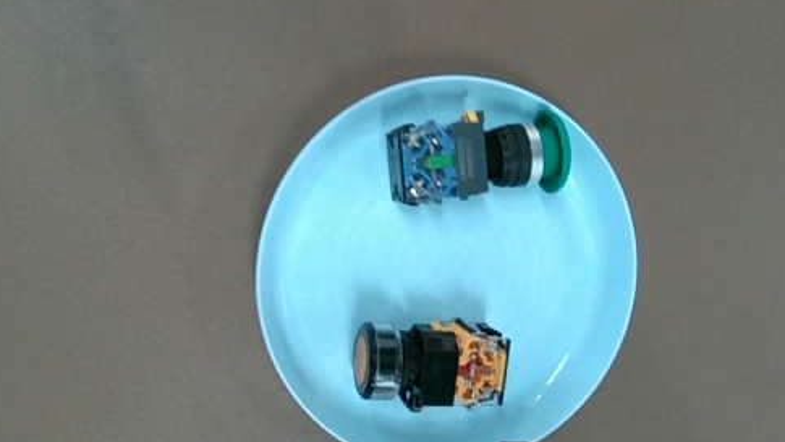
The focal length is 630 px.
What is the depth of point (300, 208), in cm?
28.7
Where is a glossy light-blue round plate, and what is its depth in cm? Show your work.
Location: (533, 263)
Opposite edges: (256, 272), (635, 272)
Apparent size = 635 - 256 = 379 px
Physical size ≈ 18.5 cm
Depth = focal length × physical size / apparent size = 630 × 18.5 / 379 = 30.8 cm
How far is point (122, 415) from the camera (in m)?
0.29
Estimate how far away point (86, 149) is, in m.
0.28
